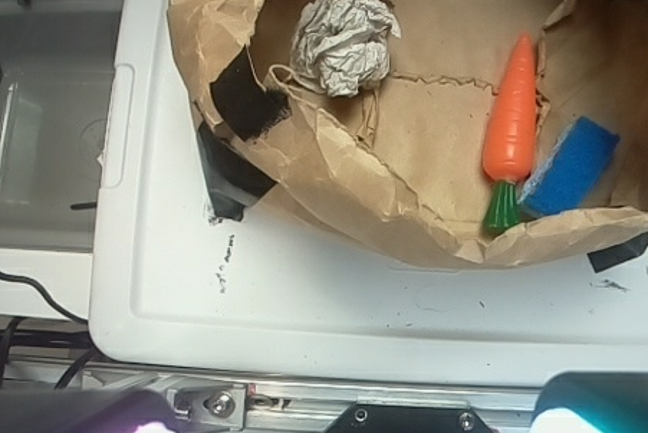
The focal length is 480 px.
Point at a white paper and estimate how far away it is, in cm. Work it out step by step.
Position in the image: (344, 42)
Edges: (297, 23), (387, 49)
Apparent span = sqrt((387 - 297)^2 + (49 - 23)^2) = 94 px
Physical span: about 5.5 cm
Depth = focal length * physical span / apparent span = 480 * 5.5 / 94 = 28.1 cm
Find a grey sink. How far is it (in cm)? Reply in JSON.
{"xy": [6, 115], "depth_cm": 37.7}
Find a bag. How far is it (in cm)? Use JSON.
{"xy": [334, 180], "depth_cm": 17.7}
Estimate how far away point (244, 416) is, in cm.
28.1
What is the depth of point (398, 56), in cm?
30.7
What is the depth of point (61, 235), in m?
0.314
